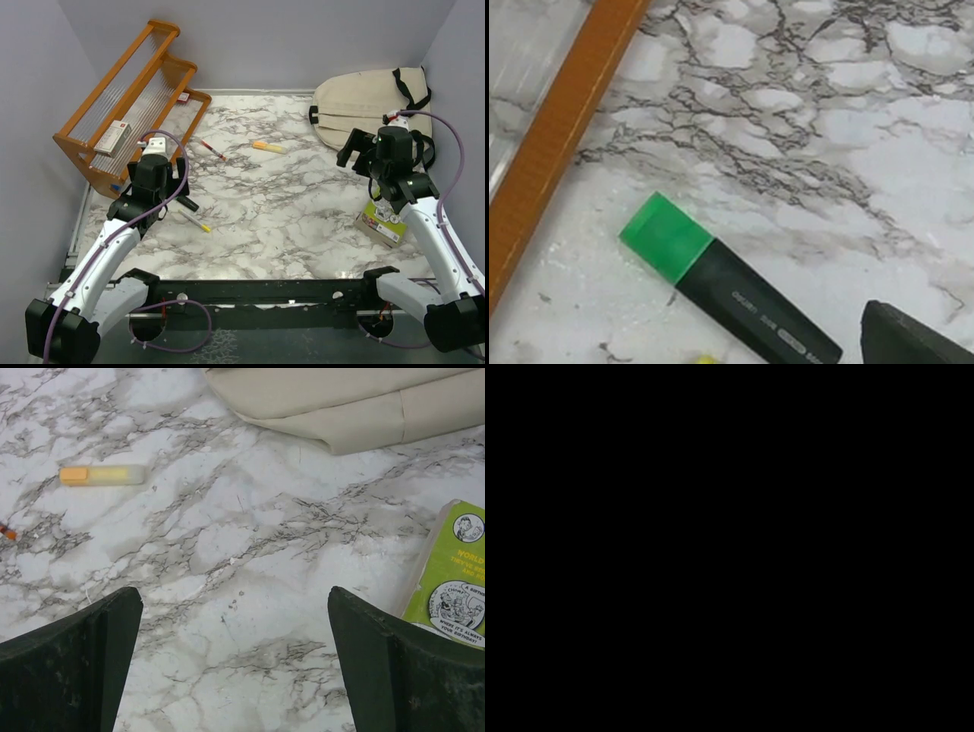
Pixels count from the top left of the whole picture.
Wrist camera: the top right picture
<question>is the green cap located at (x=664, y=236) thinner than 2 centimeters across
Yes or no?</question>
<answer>No</answer>
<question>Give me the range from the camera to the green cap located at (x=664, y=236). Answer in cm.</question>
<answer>28.1 centimeters</answer>
